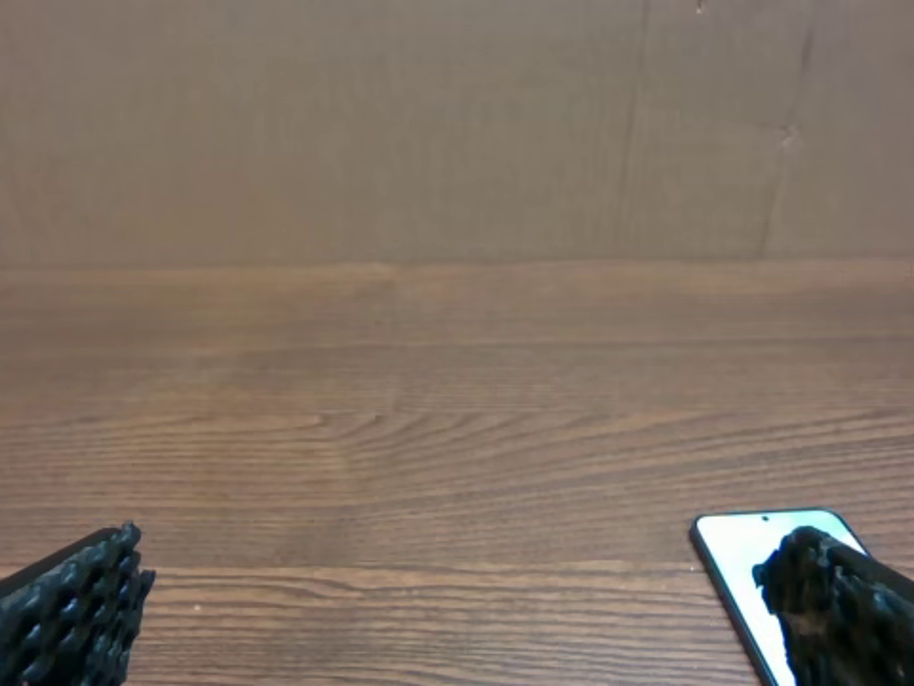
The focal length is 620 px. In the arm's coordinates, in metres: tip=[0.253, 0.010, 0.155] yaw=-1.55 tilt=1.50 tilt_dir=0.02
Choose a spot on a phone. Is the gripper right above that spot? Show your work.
Phone: pixel (737, 536)
Spot straight below the gripper: below the picture
Error right in the picture ≈ 0.147 m
Error up in the picture ≈ 0.151 m
Picture right, in the arm's axes = (cos(yaw), sin(yaw)) = (cos(-1.55), sin(-1.55)) = (0.021, -1.000)
Picture up, in the arm's axes = (-sin(yaw), cos(yaw)) = (1.000, 0.021)
Move = error right × picture right + error up × picture up = 0.147 × (0.021, -1.000) + 0.151 × (1.000, 0.021) = (0.154, -0.144) m
Target = tip + move = (0.253, 0.010) + (0.154, -0.144) = (0.407, -0.134) m
Distance to move = √(0.154² + (-0.144)²) = 0.211 m
Lined up (within 0.02 m)? 0.211 ≥ 0.02, so no
